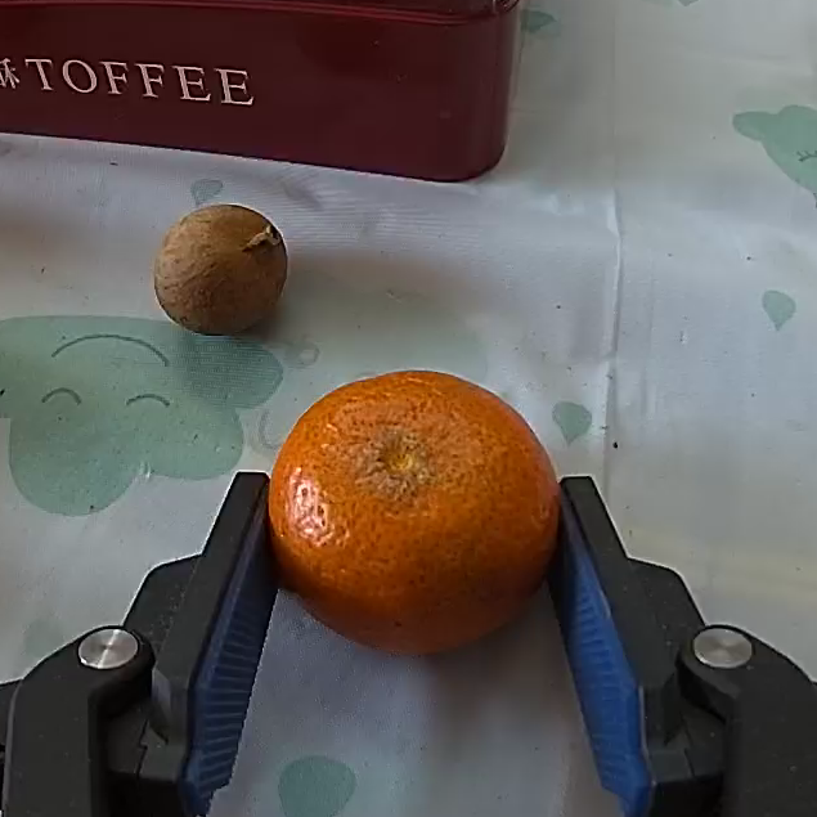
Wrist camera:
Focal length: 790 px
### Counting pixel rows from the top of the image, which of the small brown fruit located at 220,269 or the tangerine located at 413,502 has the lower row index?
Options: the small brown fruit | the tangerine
the small brown fruit

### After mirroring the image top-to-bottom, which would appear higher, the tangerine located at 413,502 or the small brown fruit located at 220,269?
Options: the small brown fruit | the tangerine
the tangerine

